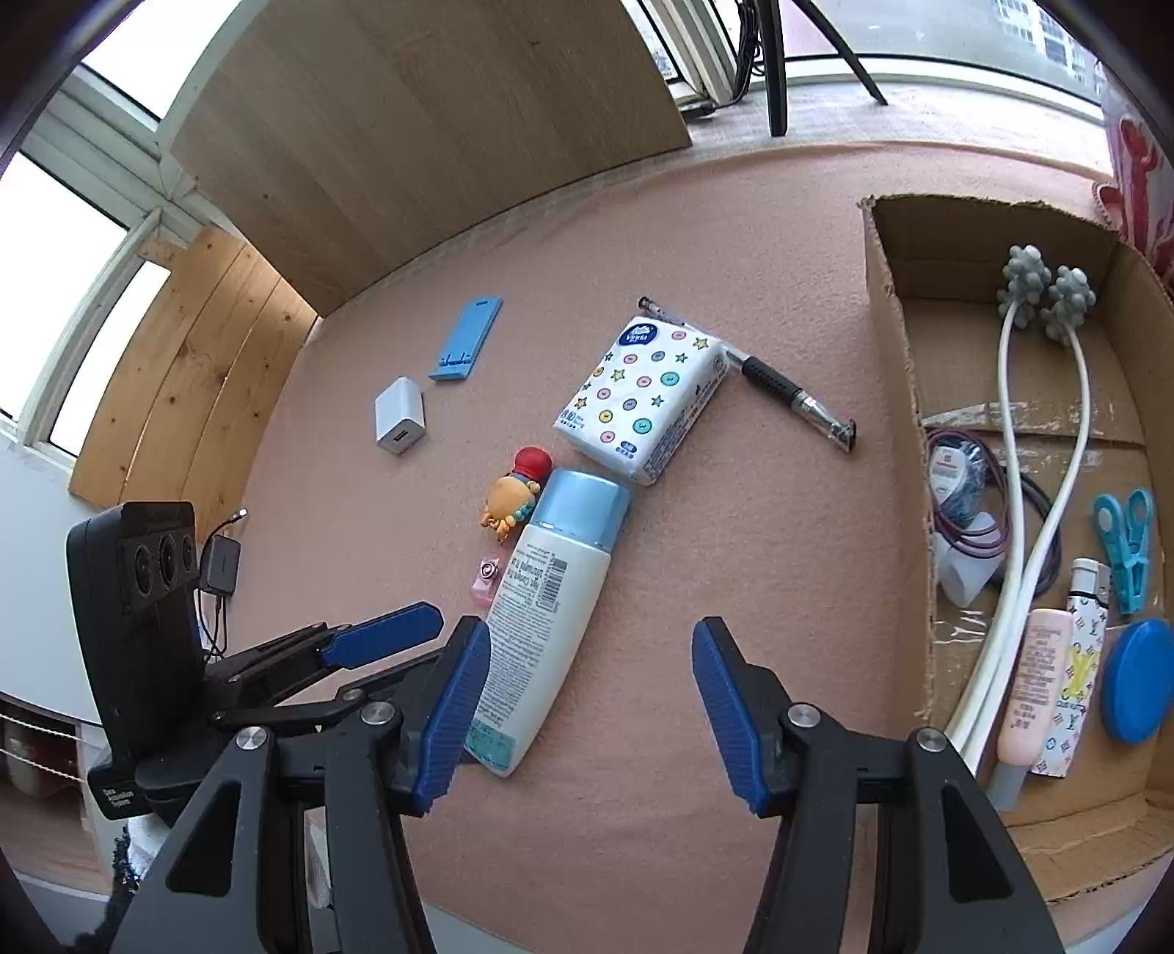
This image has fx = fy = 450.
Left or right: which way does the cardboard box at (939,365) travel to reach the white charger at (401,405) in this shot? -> left
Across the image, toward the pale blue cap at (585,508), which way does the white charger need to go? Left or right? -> right
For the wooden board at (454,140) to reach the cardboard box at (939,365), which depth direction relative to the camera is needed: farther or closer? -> closer
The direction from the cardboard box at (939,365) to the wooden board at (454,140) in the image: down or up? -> up
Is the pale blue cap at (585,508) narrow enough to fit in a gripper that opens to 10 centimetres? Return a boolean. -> true
